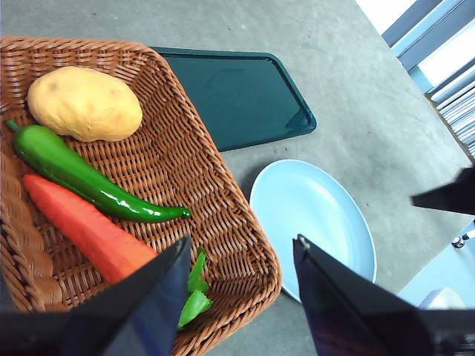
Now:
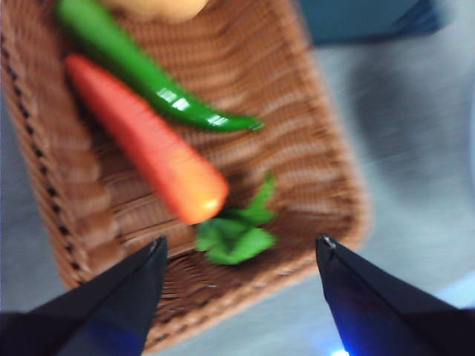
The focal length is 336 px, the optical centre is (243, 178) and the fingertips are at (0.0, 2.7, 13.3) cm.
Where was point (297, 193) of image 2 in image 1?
[226, 263]
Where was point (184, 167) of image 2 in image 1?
[131, 251]
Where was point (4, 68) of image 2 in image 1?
out of view
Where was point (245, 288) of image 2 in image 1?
[195, 344]
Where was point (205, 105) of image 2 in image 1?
[144, 201]
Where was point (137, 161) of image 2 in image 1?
[90, 252]
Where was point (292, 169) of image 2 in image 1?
[219, 243]
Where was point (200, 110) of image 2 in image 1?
[140, 205]
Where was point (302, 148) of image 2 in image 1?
[226, 225]
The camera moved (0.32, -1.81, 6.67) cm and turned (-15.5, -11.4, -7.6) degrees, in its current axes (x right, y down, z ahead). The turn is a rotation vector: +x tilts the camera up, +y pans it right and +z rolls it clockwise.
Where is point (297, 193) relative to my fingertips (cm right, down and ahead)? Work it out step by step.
In image 1: (226, 263)
Lens distortion: small
Corrected for the turn = (226, 263) rotated by (15.5, 11.4, 7.6) degrees = (288, 172)
Parallax in y = 172 − 193 = -21 px
Pixels from centre = 172 − 178 = -6 px
Depth = (focal length × move down − pixels from centre × move ahead) / parallax = (336 × (-1.81) − (-6) × 6.67) / (-21) = (-608.16 − (-40.02)) / (-21) = -568.14 / (-21) = 27.1 cm
Right of the camera = (x − centre x) × depth / focal length = (297 − 243) × 27.1 / 336 = 4.4 cm
Down from the camera = (y − centre y) × depth / focal length = (193 − 178) × 27.1 / 336 = 1.2 cm
Offset = (right, down, depth) − fingertips = (4.4, 1.2, 27.1) − (0.0, 2.7, 13.3) = (4.4, -1.5, 13.8) cm
Between the fingers? no
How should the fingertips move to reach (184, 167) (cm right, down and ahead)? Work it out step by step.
In image 1: (131, 251)
Lens distortion: small
Corrected for the turn = (131, 251) rotated by (15.5, 11.4, 7.6) degrees = (201, 148)
Parallax in y = 148 − 167 = -19 px
Pixels from centre = 148 − 178 = -30 px
Depth = (focal length × move down − pixels from centre × move ahead) / parallax = (336 × (-1.81) − (-30) × 6.67) / (-19) = (-608.16 − (-200.1)) / (-19) = -408.06 / (-19) = 21.5 cm
Right of the camera = (x − centre x) × depth / focal length = (184 − 243) × 21.5 / 336 = -3.8 cm
Down from the camera = (y − centre y) × depth / focal length = (167 − 178) × 21.5 / 336 = -0.7 cm
Offset = (right, down, depth) − fingertips = (-3.8, -0.7, 21.5) − (0.0, 2.7, 13.3) = (-3.8, -3.4, 8.2) cm
Between the fingers? no
